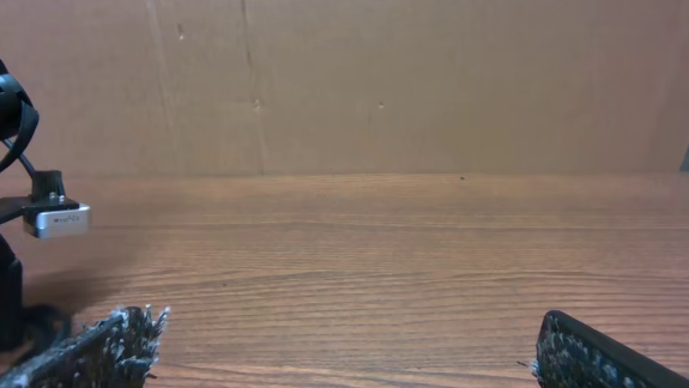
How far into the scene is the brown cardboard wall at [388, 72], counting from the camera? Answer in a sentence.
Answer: I'd say 22.4 in.
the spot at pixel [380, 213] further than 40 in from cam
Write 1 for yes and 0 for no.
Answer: 0
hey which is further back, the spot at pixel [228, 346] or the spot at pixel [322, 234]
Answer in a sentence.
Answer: The spot at pixel [322, 234] is further away.
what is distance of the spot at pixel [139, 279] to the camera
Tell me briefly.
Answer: Maybe 16.3 in.
